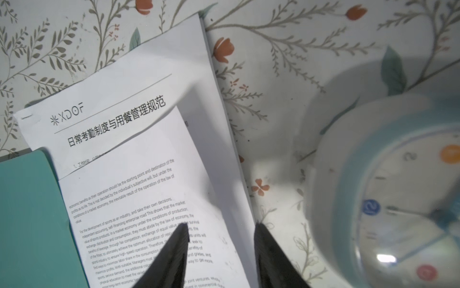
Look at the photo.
The gripper backs away from the files at 154,189 by moving to the right.
Direction to move the gripper sideways, away from the clock at 398,199: left.
Against the files at 154,189, in depth from the camera, the clock at 398,199 is closer.
